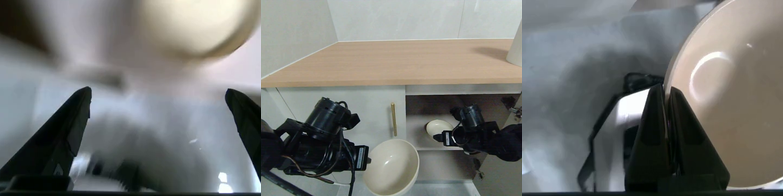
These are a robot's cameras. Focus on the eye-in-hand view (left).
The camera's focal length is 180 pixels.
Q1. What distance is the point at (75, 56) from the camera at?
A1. That's 266 millimetres.

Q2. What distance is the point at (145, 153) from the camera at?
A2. That's 626 millimetres.

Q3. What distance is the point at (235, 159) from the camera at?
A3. That's 537 millimetres.

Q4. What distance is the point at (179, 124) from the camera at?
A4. That's 597 millimetres.

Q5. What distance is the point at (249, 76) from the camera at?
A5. That's 202 millimetres.

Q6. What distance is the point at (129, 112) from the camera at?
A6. That's 652 millimetres.

